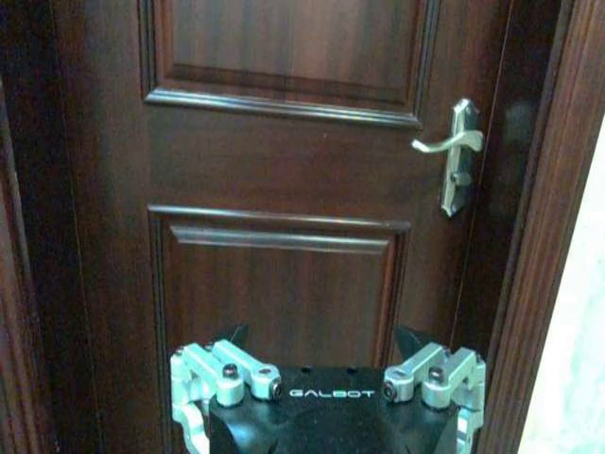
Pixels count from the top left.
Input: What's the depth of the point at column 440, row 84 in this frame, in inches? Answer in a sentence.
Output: Relative to the camera, the point at column 440, row 84 sits at a depth of 19.7 inches.
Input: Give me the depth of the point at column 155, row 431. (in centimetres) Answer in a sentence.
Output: The point at column 155, row 431 lies at roughly 60.9 centimetres from the camera.
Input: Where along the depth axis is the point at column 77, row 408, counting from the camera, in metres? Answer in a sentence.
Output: The camera is separated from the point at column 77, row 408 by 0.527 metres.
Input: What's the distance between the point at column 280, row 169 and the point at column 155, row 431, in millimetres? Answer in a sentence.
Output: The segment joining the point at column 280, row 169 and the point at column 155, row 431 has a length of 466 millimetres.
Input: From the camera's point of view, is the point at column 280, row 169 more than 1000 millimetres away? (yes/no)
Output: no
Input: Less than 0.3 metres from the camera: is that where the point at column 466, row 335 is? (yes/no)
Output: no
